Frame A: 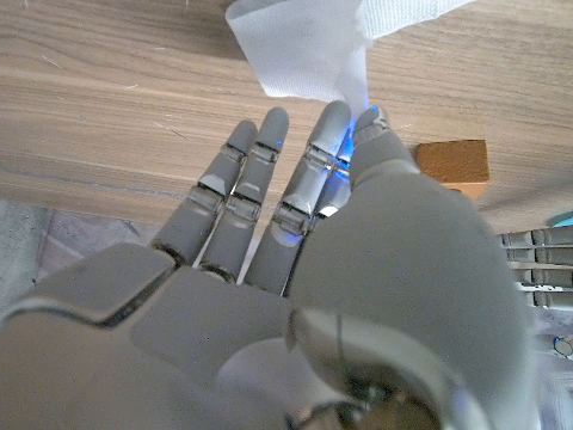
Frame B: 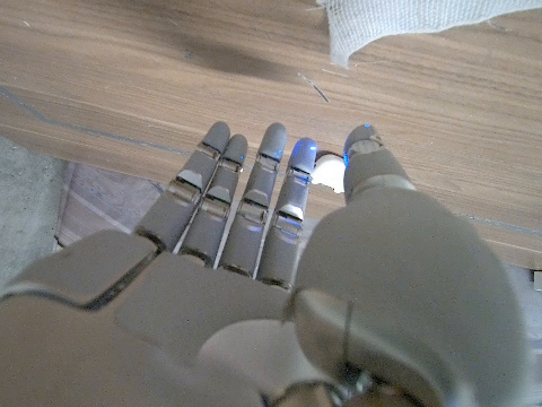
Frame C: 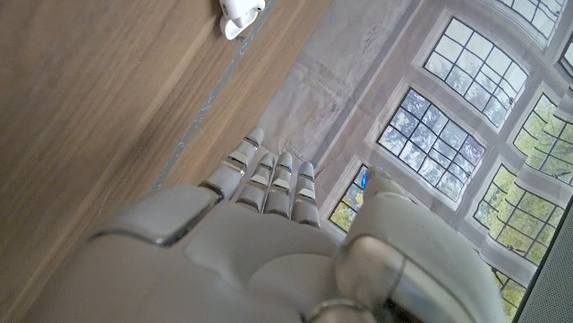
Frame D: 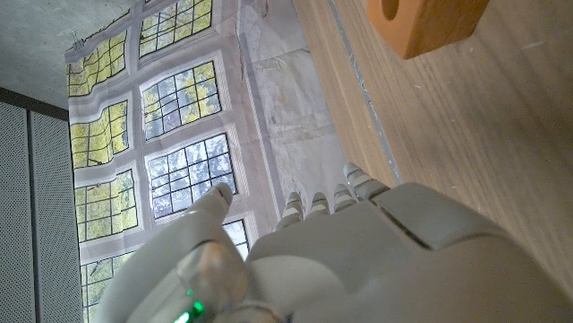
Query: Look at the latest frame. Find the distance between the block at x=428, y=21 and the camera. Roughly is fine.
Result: 10cm.
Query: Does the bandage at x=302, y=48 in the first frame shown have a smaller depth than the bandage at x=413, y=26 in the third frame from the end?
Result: No.
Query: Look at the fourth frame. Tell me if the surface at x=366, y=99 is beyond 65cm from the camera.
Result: No.
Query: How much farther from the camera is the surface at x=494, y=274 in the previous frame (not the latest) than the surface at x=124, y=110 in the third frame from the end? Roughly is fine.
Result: 30cm.
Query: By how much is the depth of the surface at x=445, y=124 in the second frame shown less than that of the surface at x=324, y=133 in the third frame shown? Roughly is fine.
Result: 32cm.
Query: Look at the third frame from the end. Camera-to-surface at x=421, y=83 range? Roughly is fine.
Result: 18cm.
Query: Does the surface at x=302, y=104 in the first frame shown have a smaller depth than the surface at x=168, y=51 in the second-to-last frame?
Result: No.
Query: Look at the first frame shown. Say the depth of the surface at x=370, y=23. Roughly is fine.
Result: 16cm.
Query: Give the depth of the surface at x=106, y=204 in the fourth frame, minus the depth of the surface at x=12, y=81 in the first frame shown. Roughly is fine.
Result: 42cm.
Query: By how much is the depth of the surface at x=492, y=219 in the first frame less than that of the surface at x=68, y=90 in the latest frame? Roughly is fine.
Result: 35cm.
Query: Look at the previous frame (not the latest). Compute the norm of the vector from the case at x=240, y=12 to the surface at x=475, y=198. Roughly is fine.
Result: 71cm.
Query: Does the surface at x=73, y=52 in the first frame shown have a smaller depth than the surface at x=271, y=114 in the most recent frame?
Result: Yes.
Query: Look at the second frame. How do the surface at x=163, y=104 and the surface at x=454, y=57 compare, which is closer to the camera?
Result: The surface at x=454, y=57.
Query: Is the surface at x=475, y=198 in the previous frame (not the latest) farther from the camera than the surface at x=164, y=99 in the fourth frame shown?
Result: No.
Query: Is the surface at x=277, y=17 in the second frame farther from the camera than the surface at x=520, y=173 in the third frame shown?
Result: No.
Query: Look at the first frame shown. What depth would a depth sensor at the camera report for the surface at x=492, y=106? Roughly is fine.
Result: 22cm.
